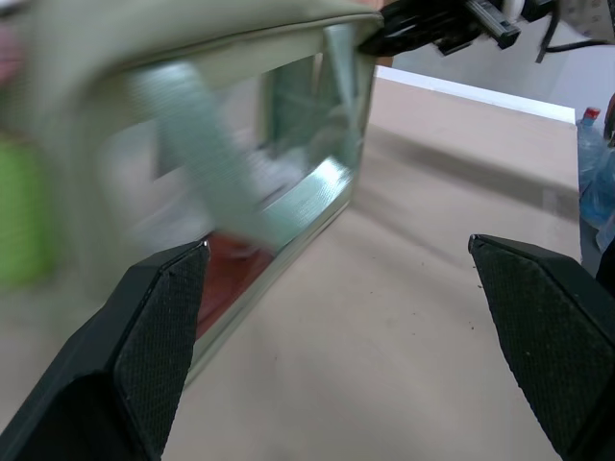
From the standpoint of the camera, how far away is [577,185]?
1.318 feet

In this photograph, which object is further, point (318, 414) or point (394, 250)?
point (394, 250)

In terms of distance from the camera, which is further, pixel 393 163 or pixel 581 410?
pixel 393 163

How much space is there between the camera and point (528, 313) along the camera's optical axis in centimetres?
7.7

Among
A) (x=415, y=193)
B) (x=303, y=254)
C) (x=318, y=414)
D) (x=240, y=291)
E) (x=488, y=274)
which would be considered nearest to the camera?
(x=488, y=274)

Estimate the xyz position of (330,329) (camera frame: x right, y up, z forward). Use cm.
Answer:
(1.3, -5.9, 22.2)

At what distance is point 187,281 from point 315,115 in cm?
22.2

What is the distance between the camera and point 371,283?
255 mm

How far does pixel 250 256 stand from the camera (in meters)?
0.23

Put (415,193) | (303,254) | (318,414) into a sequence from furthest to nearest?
(415,193) → (303,254) → (318,414)

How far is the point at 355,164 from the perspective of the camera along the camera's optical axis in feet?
0.98

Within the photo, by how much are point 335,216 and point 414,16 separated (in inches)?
6.13

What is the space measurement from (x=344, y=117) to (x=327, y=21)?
0.218 ft

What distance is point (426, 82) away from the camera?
0.70 metres

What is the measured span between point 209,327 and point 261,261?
50 millimetres

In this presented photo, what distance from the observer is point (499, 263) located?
0.09 meters

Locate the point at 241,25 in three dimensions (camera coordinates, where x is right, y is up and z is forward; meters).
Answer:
(-0.028, 0.087, 0.161)

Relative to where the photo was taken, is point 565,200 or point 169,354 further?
point 565,200

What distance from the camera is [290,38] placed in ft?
0.66

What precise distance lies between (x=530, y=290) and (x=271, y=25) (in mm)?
162

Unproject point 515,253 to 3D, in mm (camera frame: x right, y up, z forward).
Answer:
(45, -5, 83)

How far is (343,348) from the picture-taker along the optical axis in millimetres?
211

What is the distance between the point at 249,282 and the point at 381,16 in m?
0.20
